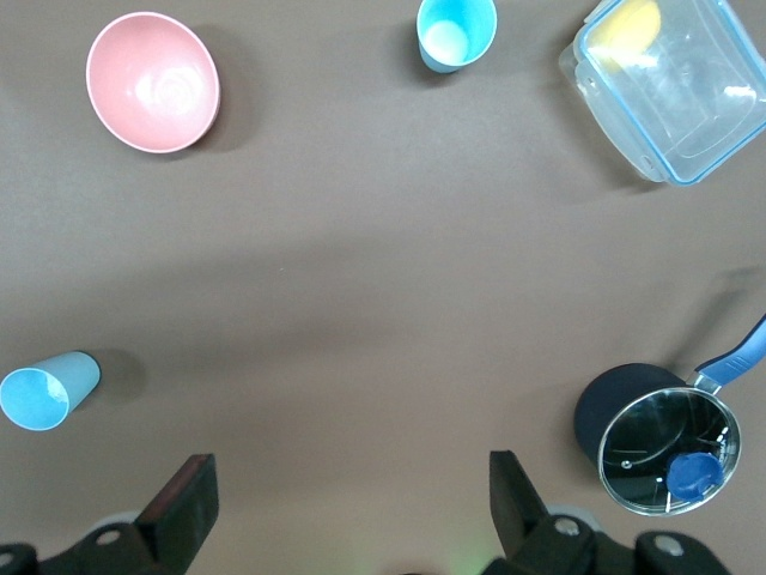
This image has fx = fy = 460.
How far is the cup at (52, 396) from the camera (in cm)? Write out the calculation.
True span ≈ 7.5 cm
Endpoints: (40, 361), (61, 421)
Span in pixels = sqrt((61 - 40)^2 + (421 - 361)^2) = 64 px
Distance from the camera = focal length * true span / span in pixels = 460 * 7.5 / 64 = 53.9 cm
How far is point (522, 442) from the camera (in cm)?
63.8
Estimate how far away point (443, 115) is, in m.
0.534
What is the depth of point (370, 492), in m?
0.653
